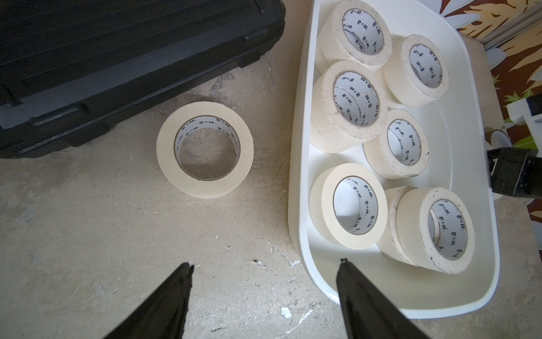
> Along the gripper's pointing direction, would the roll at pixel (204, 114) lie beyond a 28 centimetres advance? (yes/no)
No.
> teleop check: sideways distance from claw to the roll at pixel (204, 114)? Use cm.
8.4 centimetres to the left.
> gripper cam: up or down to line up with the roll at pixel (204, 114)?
Up.
